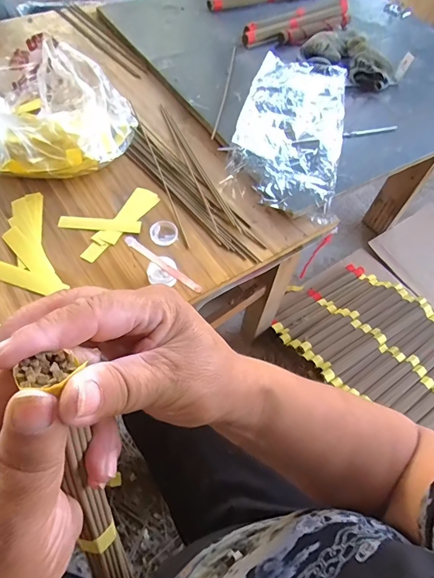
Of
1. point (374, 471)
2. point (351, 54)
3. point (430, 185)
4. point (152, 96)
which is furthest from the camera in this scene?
point (430, 185)

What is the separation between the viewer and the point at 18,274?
47.4 cm

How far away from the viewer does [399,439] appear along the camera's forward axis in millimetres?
279

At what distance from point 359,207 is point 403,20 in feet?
1.600

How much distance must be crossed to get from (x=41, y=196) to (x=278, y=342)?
58.8cm

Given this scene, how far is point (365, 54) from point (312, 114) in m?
0.220

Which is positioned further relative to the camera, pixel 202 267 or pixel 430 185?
pixel 430 185

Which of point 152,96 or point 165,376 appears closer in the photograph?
point 165,376

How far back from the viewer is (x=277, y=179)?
579 mm

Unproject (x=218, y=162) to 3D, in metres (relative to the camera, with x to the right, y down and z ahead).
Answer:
(0.003, -0.200, 0.605)

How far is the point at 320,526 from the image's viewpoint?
240 mm

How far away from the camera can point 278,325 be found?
2.907ft

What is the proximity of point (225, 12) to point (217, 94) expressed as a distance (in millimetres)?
338

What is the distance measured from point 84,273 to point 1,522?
381 millimetres

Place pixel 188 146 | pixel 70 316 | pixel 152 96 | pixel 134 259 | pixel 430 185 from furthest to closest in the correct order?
pixel 430 185 → pixel 152 96 → pixel 188 146 → pixel 134 259 → pixel 70 316

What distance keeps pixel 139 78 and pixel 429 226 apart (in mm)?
941

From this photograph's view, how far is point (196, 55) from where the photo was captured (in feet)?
2.487

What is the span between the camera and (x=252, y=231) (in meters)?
0.546

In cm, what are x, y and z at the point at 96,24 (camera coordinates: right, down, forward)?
(-25.4, -56.1, 80.8)

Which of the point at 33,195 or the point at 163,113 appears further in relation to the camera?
the point at 163,113

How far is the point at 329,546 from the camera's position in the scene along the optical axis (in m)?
0.218

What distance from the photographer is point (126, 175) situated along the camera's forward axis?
1.917ft

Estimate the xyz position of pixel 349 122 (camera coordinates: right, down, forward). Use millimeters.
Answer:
(233, -293, 671)
